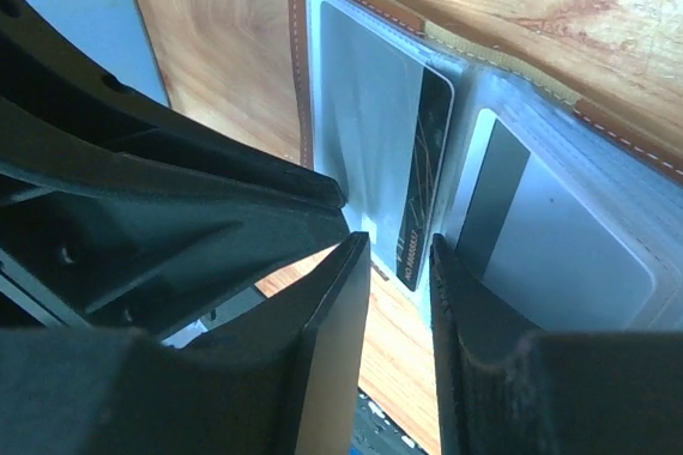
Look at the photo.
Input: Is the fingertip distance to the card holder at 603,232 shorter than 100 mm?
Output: Yes
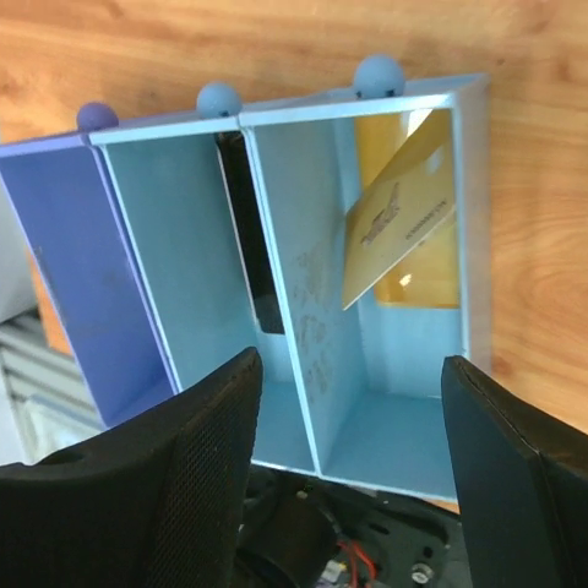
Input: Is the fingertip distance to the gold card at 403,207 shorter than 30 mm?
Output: No
